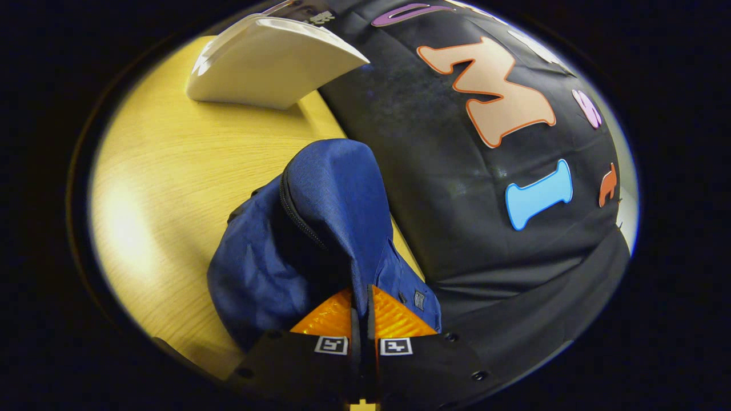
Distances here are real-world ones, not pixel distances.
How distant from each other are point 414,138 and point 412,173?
0.110 metres

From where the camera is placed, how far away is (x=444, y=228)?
1.686 ft

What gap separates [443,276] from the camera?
1.932 feet

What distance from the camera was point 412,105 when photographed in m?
0.401

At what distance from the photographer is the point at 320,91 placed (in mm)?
466

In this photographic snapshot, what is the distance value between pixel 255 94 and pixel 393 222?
20.08 inches

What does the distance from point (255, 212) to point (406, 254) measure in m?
0.490

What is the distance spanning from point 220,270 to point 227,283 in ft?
0.035

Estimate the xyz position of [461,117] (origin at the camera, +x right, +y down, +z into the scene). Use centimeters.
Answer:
(24.4, -27.1, 37.0)

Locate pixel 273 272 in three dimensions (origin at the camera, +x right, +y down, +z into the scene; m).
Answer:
(-0.075, 0.057, 0.126)

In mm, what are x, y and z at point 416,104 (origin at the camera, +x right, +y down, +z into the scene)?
(132, -319, 396)

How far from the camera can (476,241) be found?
0.491 metres

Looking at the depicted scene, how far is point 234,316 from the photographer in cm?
7.7

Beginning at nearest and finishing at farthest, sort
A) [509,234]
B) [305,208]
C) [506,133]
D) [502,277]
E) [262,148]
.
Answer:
[305,208] < [262,148] < [506,133] < [509,234] < [502,277]

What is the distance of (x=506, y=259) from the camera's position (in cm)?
47.3

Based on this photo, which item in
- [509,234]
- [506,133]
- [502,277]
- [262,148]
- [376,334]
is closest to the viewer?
[376,334]

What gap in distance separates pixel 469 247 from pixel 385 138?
45.6 centimetres

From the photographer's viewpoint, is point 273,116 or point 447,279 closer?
point 273,116

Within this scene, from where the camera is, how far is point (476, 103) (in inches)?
13.02

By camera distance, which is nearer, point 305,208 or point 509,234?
point 305,208

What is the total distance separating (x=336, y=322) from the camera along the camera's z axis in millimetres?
83

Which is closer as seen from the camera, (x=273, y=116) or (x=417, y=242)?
(x=273, y=116)

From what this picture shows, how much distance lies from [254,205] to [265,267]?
2.28 inches
